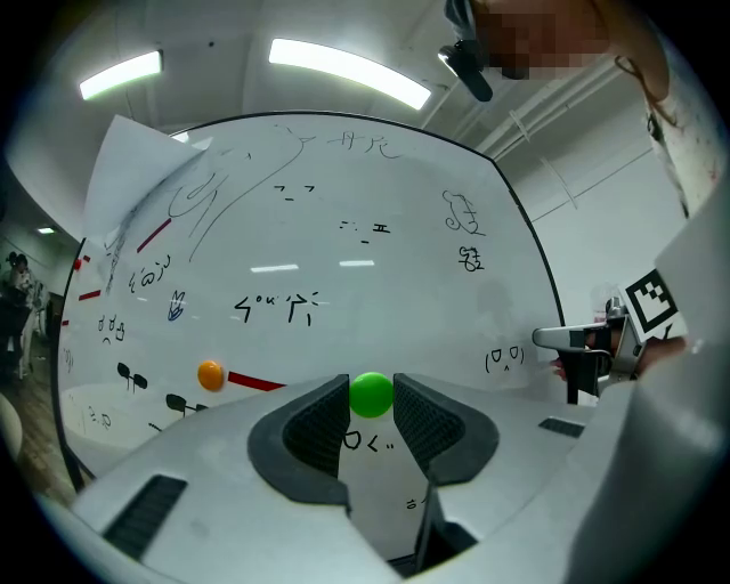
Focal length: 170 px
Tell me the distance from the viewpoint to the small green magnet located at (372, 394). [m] 0.101 m.
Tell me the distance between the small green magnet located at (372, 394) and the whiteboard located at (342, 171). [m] 0.307 m.
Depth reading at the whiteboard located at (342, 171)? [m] 0.250 m.
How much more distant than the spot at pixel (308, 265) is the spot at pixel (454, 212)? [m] 0.082 m.
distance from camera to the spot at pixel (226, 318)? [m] 0.153 m.
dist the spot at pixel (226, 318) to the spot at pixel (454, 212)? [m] 0.368 m.
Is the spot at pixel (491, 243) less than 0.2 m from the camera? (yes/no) No.
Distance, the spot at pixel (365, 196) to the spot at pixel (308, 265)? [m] 0.139 m.
